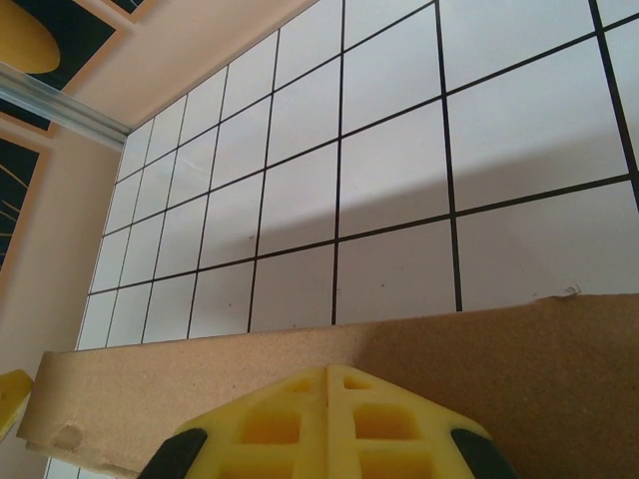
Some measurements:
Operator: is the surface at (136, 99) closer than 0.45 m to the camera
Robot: no
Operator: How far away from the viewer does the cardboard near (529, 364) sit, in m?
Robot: 0.082 m
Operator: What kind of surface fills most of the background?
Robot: It is a surface of white square tiles separated by dark lines.
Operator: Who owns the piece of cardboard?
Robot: The photo can't tell me that.
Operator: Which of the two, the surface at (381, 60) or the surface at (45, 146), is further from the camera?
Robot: the surface at (45, 146)
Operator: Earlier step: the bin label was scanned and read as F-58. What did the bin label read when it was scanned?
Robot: F-58
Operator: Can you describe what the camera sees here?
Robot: Yellow gripper fingers with openings in them show at the bottom of the view, in front of a long piece of brown cardboard. Behind it is a grid of white tiles with dark lines. Dark pictures or panels with light borders can be partly seen at the upper left.
